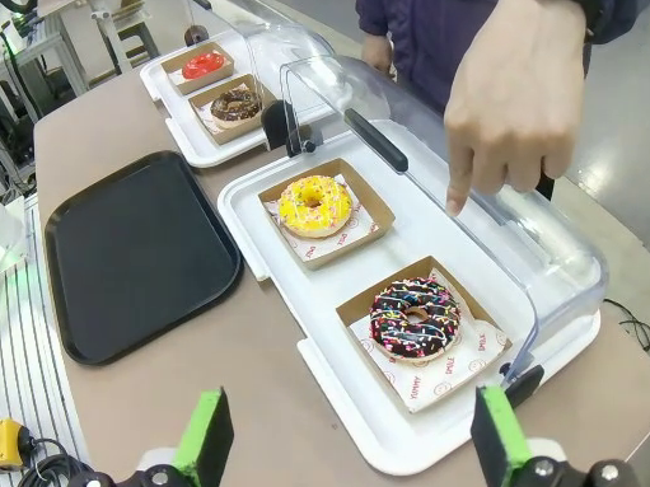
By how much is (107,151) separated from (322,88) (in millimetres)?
483

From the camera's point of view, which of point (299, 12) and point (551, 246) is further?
point (299, 12)

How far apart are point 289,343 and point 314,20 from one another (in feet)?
9.855

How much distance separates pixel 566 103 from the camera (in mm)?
239

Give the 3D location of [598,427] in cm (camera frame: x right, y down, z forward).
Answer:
(27.9, 18.7, 38.4)

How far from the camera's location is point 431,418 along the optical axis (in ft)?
1.361

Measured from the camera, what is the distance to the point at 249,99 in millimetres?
772

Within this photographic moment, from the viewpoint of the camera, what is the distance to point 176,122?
77.2 centimetres

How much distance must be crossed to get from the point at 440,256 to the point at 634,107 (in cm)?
222.2

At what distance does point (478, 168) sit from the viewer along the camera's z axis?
0.277 m

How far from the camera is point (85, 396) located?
0.483 meters

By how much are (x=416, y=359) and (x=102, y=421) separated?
1.187ft

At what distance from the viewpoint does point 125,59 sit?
238.9 cm

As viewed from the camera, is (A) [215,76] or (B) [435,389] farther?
(A) [215,76]

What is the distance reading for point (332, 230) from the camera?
56.7 centimetres

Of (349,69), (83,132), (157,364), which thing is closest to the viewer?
(157,364)

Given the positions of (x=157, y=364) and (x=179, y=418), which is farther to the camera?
(x=157, y=364)

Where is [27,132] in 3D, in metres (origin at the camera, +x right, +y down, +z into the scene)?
(-1.833, -0.692, 2.359)

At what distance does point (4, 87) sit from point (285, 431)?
291.0cm

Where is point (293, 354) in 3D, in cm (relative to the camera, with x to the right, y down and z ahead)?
(-3.5, 12.1, 49.2)

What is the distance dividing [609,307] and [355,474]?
1315mm

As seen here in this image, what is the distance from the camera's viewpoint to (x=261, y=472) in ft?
1.349

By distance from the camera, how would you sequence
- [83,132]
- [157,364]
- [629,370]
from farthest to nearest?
[83,132], [157,364], [629,370]
